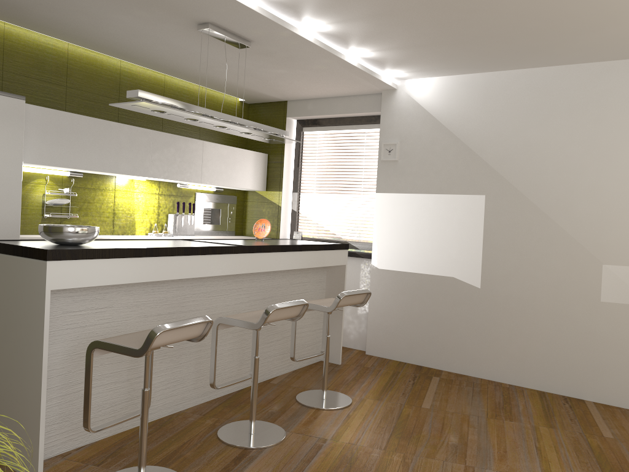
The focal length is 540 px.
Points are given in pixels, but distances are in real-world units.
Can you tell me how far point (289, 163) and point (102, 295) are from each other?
356 centimetres

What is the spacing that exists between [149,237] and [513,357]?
3.44 m

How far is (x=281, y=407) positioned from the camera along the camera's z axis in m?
3.88

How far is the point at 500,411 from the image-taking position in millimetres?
4062

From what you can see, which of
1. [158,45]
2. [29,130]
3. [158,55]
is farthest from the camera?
[158,55]

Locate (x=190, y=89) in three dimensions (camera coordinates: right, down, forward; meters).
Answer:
(-1.30, -1.54, 5.72)

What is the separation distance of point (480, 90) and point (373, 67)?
993 mm

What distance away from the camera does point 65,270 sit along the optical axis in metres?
2.68

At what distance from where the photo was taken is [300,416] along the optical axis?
12.2ft

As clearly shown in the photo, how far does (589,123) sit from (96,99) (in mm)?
4191

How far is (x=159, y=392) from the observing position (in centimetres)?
352

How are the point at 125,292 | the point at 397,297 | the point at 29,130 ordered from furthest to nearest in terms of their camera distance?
1. the point at 397,297
2. the point at 29,130
3. the point at 125,292

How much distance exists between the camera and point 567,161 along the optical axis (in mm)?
4536

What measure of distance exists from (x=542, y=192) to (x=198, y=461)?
11.3 ft

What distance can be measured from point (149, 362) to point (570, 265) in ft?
11.5

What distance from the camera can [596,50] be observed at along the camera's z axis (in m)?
4.14

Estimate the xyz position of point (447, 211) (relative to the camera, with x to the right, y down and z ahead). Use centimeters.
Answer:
(124, -23, 509)

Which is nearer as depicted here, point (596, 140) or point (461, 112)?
point (596, 140)

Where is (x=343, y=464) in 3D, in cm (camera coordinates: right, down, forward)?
(16, 127, 303)

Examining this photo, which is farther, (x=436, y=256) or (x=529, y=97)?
(x=436, y=256)

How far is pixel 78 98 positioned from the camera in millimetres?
4650

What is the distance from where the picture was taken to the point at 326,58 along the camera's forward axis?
176 inches

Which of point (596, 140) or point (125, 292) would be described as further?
point (596, 140)
